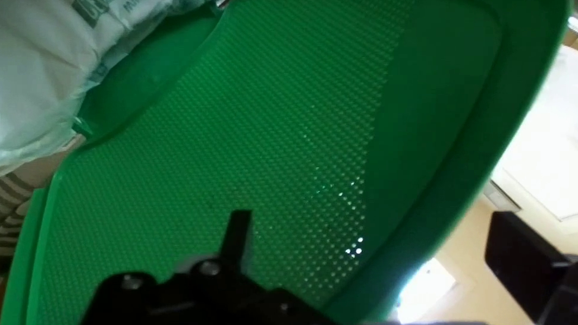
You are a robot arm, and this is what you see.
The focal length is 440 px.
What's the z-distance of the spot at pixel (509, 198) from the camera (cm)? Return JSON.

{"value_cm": 411.0}

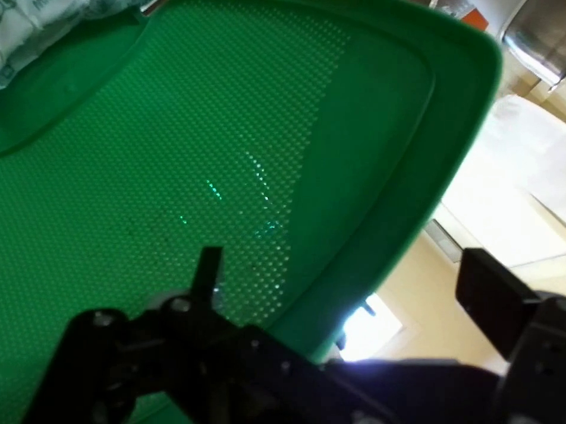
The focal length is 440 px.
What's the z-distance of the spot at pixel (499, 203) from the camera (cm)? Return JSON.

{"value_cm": 313.4}

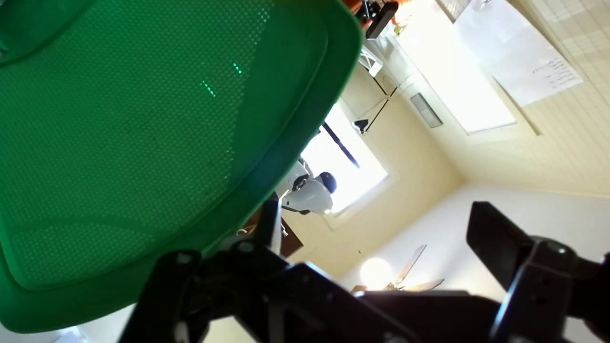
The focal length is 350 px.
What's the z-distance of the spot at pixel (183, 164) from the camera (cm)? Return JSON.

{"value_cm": 23.5}

